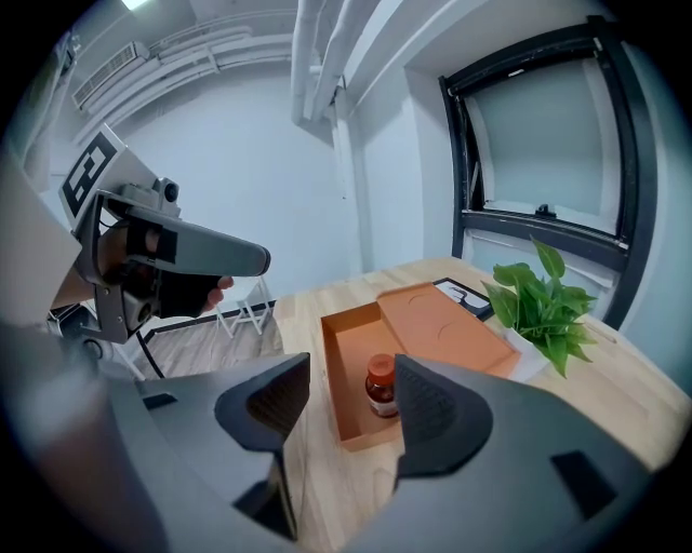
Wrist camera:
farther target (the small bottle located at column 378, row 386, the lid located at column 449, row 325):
The lid
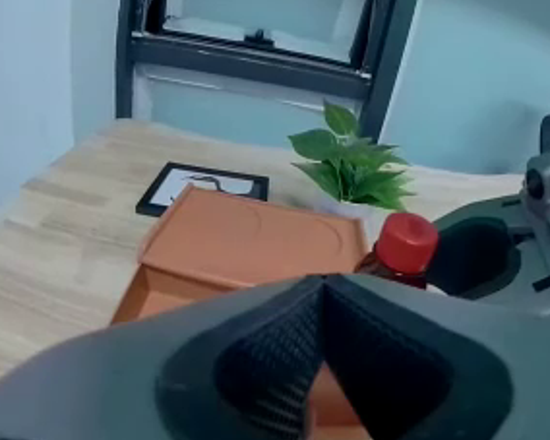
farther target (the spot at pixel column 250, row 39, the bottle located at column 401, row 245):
The spot at pixel column 250, row 39
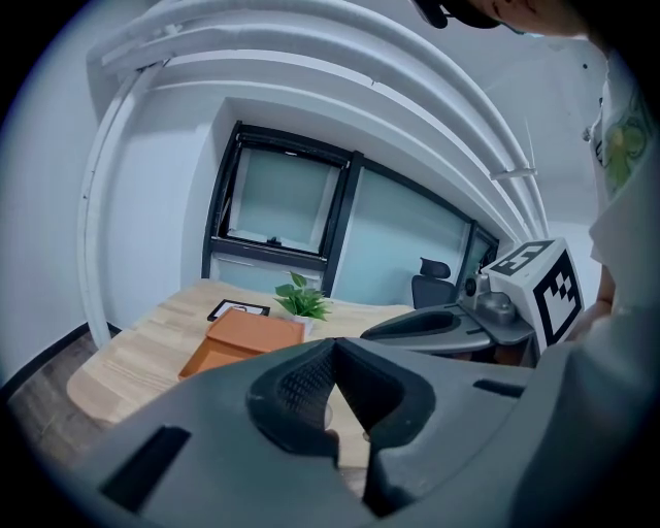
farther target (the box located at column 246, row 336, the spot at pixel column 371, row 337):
The box located at column 246, row 336
